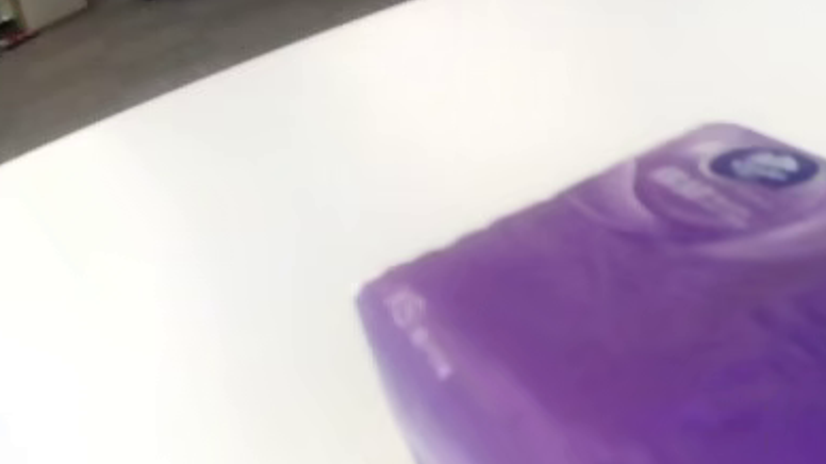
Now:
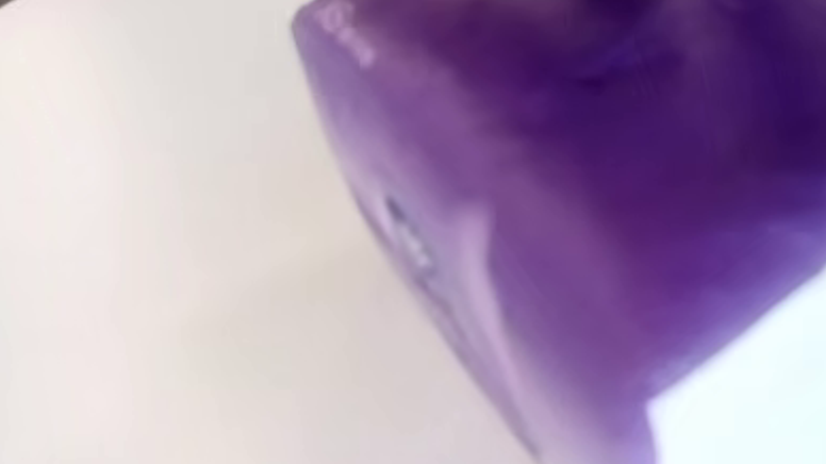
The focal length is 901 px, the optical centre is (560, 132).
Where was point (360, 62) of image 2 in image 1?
[437, 374]
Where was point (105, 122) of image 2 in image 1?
[145, 306]
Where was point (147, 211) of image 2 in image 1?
[195, 415]
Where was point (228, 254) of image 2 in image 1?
out of view
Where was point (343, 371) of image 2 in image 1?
out of view
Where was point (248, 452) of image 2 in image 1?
out of view
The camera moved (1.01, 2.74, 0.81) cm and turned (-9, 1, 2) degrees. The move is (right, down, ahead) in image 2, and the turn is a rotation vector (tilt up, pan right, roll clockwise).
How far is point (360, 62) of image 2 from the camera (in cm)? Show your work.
In image 1: (437, 374)
Lens distortion: too large to triangulate
Estimated depth ≈ 13.8 cm
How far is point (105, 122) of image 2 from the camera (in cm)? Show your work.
In image 1: (145, 306)
Lens distortion: too large to triangulate
Estimated depth ≈ 30.9 cm
